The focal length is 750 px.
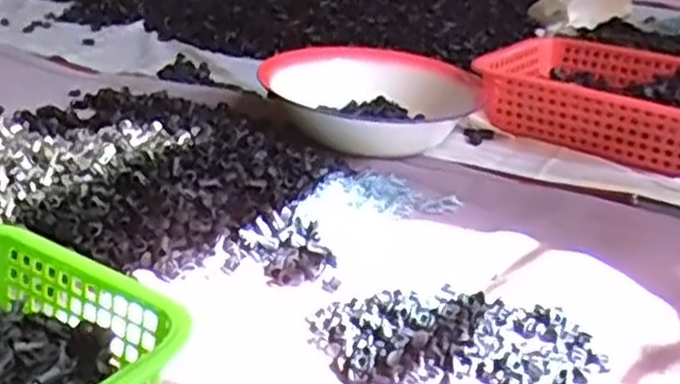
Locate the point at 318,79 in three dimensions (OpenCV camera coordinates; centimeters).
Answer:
(-2.8, -14.4, 96.9)

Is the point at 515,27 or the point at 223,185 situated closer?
the point at 223,185

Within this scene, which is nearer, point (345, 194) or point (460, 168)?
point (345, 194)

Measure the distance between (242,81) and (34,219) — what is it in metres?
0.523

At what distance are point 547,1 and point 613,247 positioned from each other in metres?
0.845

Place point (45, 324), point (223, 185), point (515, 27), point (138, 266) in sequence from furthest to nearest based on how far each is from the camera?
1. point (515, 27)
2. point (223, 185)
3. point (138, 266)
4. point (45, 324)

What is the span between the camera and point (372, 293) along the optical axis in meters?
0.582

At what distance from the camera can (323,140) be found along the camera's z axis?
0.839 meters

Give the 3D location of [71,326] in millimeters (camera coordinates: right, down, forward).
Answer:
(-170, 85, 480)

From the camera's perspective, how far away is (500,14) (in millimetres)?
1463

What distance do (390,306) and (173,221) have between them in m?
0.219

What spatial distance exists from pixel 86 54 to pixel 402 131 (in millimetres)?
792

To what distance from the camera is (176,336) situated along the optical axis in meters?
0.412

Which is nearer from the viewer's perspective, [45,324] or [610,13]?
[45,324]

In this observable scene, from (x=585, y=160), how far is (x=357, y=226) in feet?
1.112

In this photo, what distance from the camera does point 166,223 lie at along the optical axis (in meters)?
0.656

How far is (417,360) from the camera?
0.503 m

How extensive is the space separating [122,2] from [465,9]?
0.728m

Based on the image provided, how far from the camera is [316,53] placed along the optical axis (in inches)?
38.07

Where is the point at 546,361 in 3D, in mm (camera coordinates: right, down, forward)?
(141, 115, 511)

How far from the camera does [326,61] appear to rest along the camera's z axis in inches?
38.53

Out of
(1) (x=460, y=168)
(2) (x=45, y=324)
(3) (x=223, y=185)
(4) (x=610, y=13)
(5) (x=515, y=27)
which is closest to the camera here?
(2) (x=45, y=324)

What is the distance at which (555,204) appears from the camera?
0.730 m
